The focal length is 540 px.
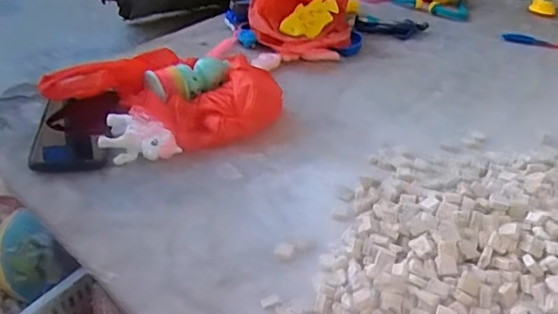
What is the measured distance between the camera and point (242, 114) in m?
0.61

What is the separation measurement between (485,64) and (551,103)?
0.13 metres

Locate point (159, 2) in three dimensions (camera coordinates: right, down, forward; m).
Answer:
(-0.367, -0.474, 1.654)

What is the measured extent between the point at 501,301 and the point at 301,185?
23.1 centimetres

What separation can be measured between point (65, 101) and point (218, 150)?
0.20 metres

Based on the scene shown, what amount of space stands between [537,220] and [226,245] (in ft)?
0.91

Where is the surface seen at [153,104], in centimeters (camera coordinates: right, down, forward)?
(-14.2, -5.9, 60.6)

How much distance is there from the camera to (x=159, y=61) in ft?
2.27

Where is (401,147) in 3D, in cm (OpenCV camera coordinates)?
(14.5, -1.2, 64.0)

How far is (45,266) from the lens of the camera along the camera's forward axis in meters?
0.81

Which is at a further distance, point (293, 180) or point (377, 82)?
point (377, 82)

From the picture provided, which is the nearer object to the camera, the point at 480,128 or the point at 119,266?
the point at 119,266

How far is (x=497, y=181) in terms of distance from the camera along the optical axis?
516 millimetres

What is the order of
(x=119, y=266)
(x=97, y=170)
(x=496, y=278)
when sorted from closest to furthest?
(x=496, y=278)
(x=119, y=266)
(x=97, y=170)

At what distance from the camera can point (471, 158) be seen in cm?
60.4

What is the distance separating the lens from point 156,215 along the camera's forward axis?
1.729 feet

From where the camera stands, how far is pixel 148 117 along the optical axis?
608 mm

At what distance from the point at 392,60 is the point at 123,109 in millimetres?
407

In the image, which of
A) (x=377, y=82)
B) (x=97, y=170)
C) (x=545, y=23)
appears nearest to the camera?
(x=97, y=170)

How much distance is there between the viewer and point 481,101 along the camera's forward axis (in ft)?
2.37

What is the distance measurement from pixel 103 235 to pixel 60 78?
211 mm

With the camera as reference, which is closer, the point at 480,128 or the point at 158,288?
the point at 158,288

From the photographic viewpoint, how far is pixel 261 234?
52.0 cm
